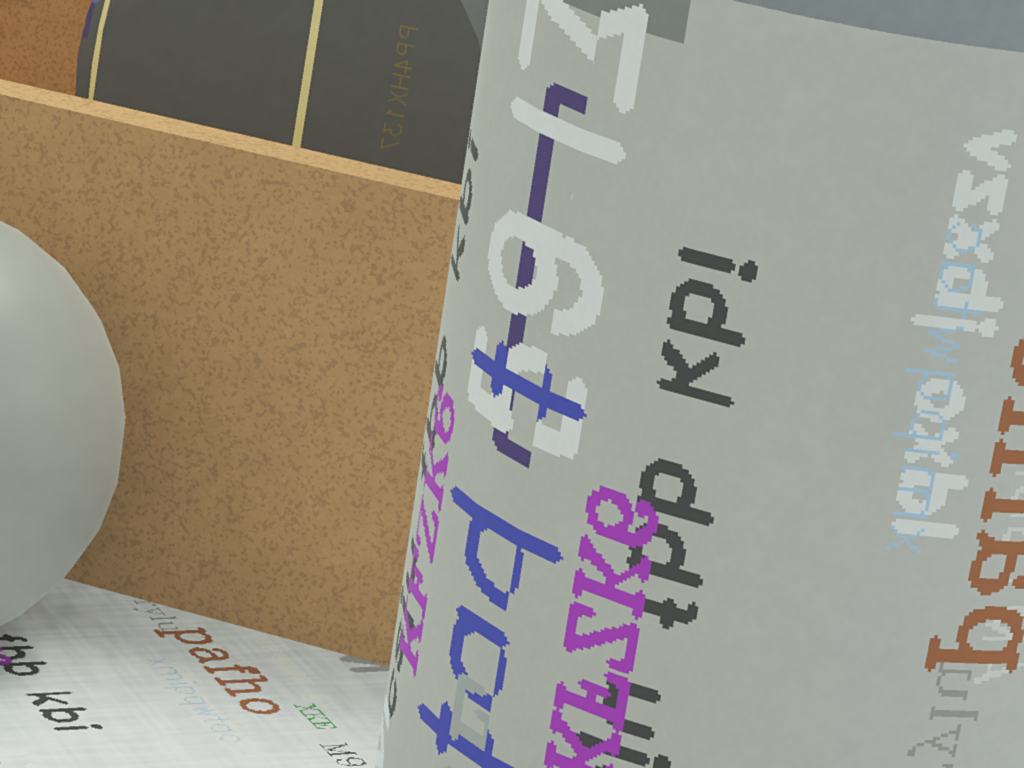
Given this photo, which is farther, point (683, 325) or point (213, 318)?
point (213, 318)

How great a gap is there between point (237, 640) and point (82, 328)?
0.065 meters

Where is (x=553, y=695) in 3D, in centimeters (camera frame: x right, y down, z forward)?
(0.4, 2.8, 32.1)

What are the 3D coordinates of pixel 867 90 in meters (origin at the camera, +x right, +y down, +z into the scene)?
(0.030, -0.024, 0.297)

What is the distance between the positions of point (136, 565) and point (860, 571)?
267 mm

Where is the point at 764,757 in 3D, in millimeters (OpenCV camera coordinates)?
(22, 33, 314)

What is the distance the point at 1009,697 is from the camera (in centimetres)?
31.6

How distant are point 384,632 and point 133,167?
8.1 centimetres

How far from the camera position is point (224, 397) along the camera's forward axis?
548 millimetres

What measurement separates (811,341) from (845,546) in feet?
0.061

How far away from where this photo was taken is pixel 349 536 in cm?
54.7

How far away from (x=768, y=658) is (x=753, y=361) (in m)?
0.027

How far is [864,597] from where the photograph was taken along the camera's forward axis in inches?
12.17

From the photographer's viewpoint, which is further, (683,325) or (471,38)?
(471,38)

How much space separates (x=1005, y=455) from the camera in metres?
0.307

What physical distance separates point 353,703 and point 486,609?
8.27 inches

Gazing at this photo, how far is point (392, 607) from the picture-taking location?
0.547 m

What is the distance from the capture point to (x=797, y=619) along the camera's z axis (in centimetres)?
31.0

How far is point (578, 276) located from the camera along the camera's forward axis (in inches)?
12.31

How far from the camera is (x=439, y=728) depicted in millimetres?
333

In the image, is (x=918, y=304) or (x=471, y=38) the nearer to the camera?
(x=918, y=304)
